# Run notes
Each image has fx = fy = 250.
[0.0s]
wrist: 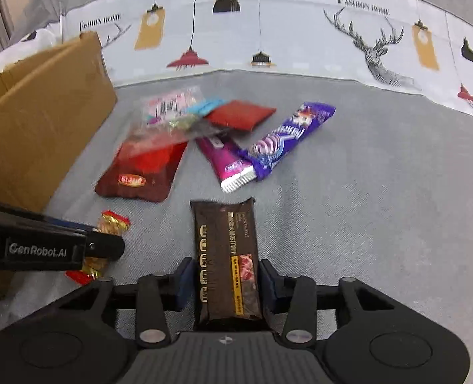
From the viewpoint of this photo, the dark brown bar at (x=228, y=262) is 5.4 inches away.
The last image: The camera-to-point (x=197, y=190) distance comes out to 8.7 inches.
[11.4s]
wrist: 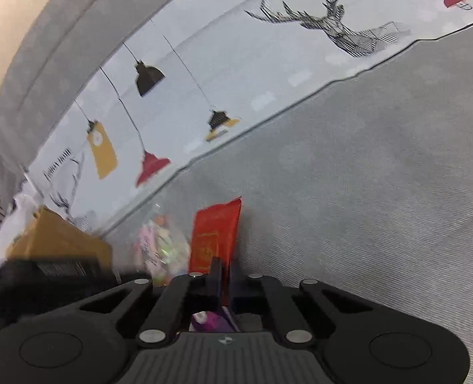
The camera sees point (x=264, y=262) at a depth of 7.4 inches.
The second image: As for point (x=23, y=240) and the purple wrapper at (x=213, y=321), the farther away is point (x=23, y=240).
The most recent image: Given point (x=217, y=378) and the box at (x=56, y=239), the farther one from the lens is the box at (x=56, y=239).
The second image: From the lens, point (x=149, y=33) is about 14.1 inches away.
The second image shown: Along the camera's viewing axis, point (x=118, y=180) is 16.7 inches out.
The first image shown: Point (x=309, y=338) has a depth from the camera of 2.2 inches.
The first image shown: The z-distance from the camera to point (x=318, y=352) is 2.0 inches.
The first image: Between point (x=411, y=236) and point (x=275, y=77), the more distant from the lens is point (x=275, y=77).
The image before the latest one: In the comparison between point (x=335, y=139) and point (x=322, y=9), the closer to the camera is point (x=335, y=139).
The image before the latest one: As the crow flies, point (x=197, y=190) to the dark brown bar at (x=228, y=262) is 3.8 inches.
